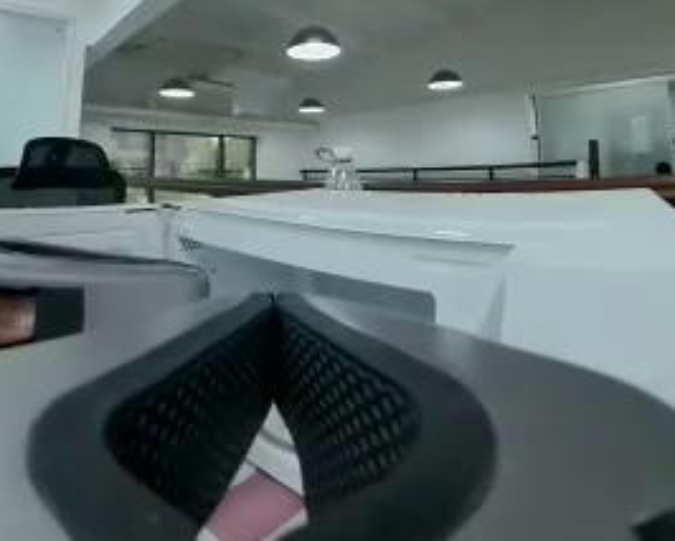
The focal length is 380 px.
Question: In terms of depth, which comes first from the camera: the surface at [46, 163] or the surface at [589, 128]?
Answer: The surface at [46, 163], it seems.

Question: Give me the direct distance from the surface at [468, 123] to the surface at [41, 285].
Answer: ~5.64 m

Question: Give me the direct distance from the surface at [529, 39] to the surface at [544, 300].
Answer: Looks like 5.64 m.

Question: quick q: the surface at [392, 135] farther from cam than the surface at [544, 300]?
Answer: Yes.

